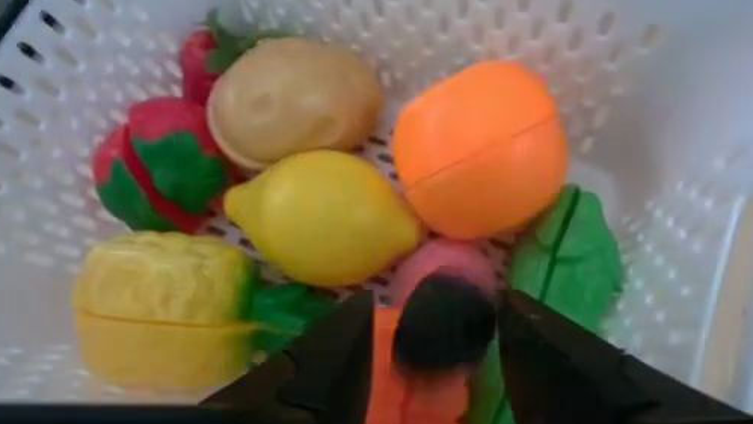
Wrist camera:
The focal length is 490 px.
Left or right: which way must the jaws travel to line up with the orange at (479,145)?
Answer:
right
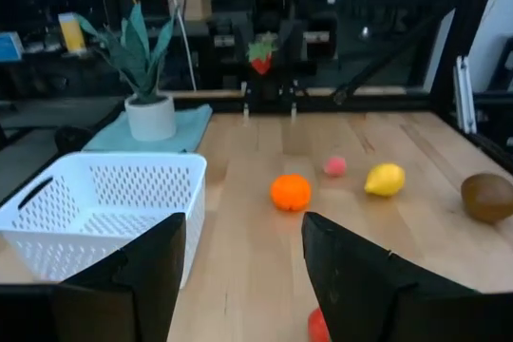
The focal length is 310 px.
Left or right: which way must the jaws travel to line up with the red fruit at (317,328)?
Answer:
right
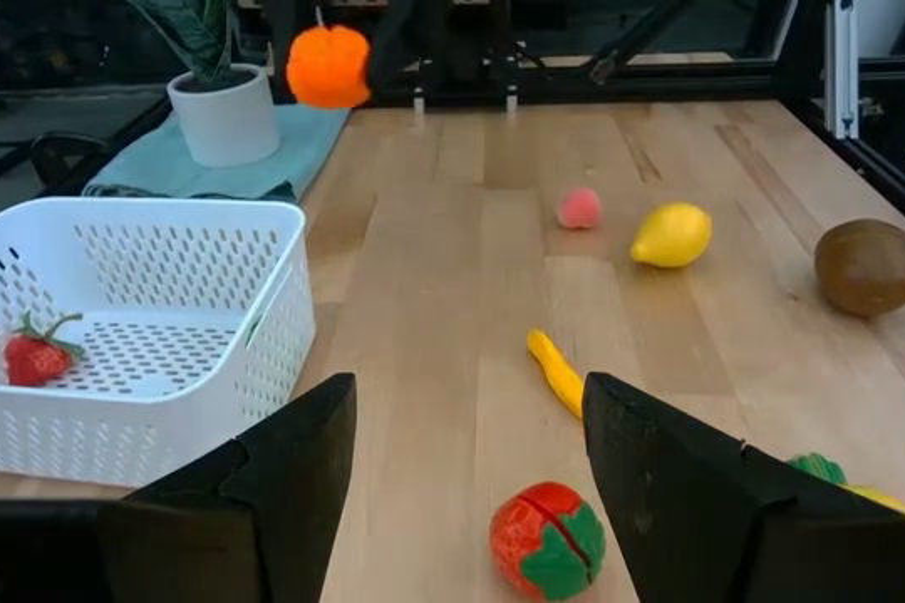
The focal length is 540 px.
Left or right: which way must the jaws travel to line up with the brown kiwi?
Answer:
right
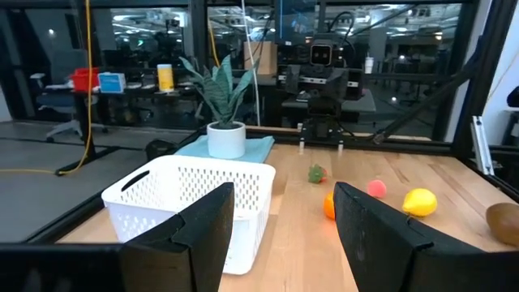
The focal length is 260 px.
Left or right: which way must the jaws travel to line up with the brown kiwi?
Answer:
right
